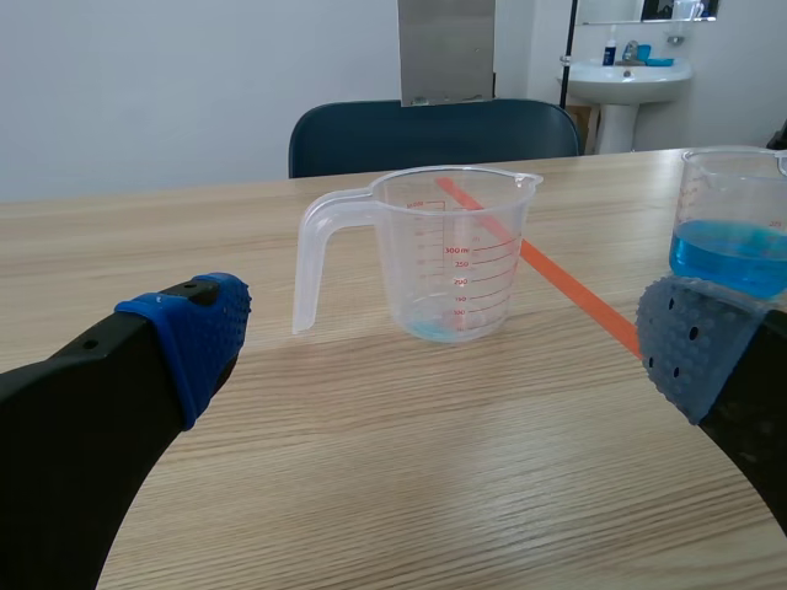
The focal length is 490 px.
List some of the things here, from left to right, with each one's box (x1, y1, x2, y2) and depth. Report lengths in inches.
- dark blue chair: [289, 100, 580, 178]; 27.9 in
- clear plastic measuring cup: [293, 167, 542, 342]; 9.6 in
- white pedestal sink: [568, 60, 692, 154]; 69.5 in
- soap bottle: [603, 25, 616, 66]; 69.9 in
- metal faucet: [616, 41, 646, 66]; 71.3 in
- clear plastic measuring cup: [670, 148, 787, 299]; 12.0 in

